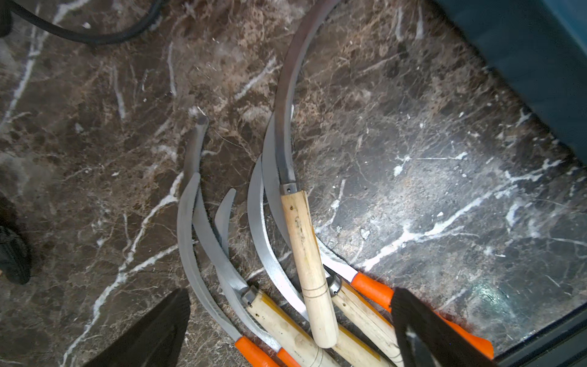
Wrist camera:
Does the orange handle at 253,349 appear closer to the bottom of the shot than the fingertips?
Yes.

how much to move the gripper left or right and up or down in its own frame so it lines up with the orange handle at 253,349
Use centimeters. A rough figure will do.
It's 4 cm left and 15 cm down in the gripper's frame.

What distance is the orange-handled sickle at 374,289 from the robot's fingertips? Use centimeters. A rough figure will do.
Approximately 14 cm.

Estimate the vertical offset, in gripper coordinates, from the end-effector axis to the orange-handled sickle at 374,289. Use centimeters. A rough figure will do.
Go 9 cm down.

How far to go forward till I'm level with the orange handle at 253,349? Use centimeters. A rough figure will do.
Looks like 6 cm.

